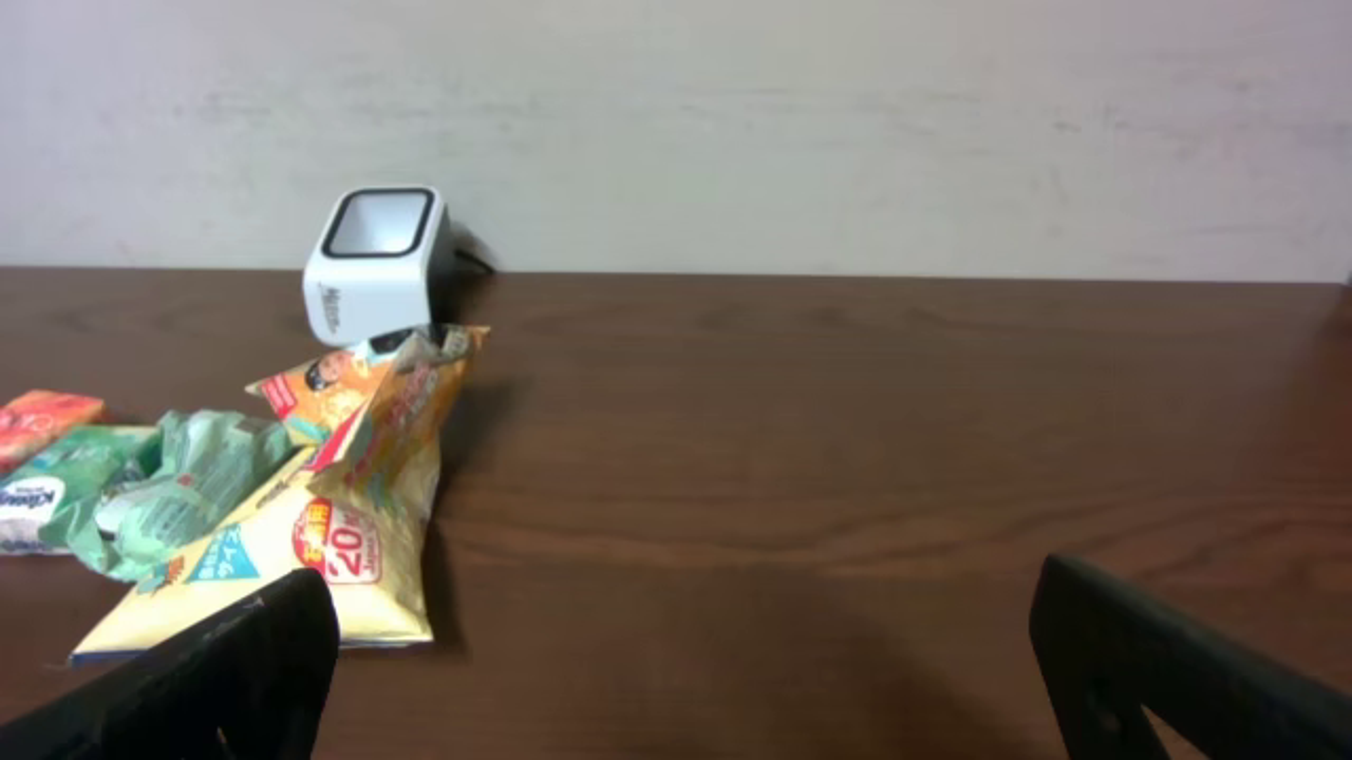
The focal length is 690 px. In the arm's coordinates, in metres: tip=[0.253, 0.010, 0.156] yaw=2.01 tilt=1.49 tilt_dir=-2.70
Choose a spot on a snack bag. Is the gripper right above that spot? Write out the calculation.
Snack bag: pixel (347, 518)
Where the gripper would land: below the image
Offset right in the image ≈ -0.128 m
Offset up in the image ≈ 0.140 m
Image right, in the arm's axes = (cos(yaw), sin(yaw)) = (cos(2.01), sin(2.01)) = (-0.425, 0.905)
Image up, in the arm's axes = (-sin(yaw), cos(yaw)) = (-0.905, -0.425)
Move = offset right × image right + offset up × image up = -0.128 × (-0.425, 0.905) + 0.140 × (-0.905, -0.425) = (-0.072, -0.175) m
Target = tip + move = (0.253, 0.010) + (-0.072, -0.175) = (0.181, -0.165) m
Length of the move = √((-0.072)² + (-0.175)²) = 0.189 m
Lined up (within 0.02 m)? 0.189 ≥ 0.02, so no
